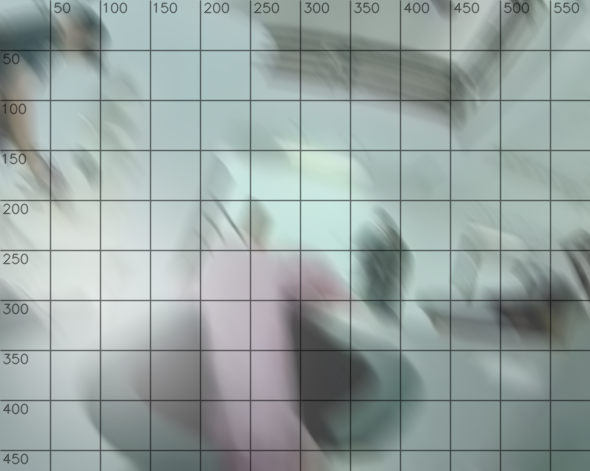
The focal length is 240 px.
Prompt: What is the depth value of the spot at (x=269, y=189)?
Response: 370 cm.

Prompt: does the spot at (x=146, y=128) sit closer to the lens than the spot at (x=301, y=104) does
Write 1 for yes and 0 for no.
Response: 1

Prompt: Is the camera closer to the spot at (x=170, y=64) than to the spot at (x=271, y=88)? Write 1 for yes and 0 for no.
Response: 1

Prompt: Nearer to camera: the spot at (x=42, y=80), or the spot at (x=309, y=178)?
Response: The spot at (x=42, y=80).

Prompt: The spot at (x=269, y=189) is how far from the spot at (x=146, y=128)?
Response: 275 cm.

